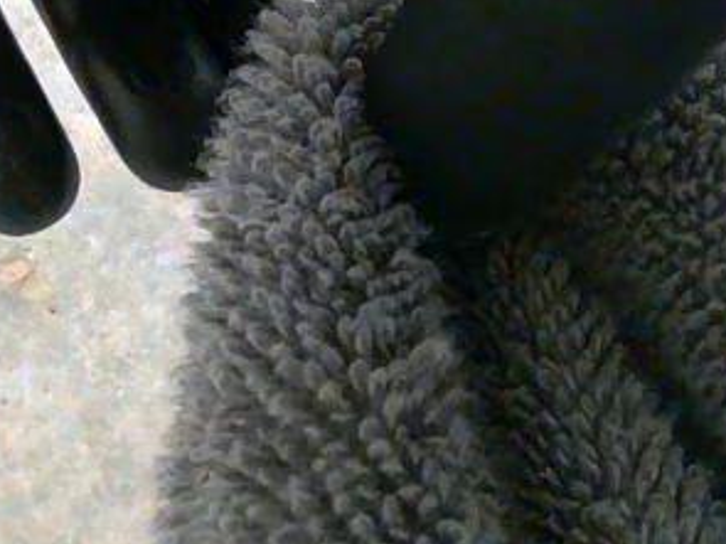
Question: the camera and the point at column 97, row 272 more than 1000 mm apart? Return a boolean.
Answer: false

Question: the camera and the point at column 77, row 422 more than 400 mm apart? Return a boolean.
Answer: true

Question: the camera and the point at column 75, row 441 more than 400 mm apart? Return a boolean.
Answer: true

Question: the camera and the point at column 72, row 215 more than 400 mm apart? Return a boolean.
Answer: true

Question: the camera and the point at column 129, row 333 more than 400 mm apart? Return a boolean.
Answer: true

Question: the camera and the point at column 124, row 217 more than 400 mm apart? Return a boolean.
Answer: true

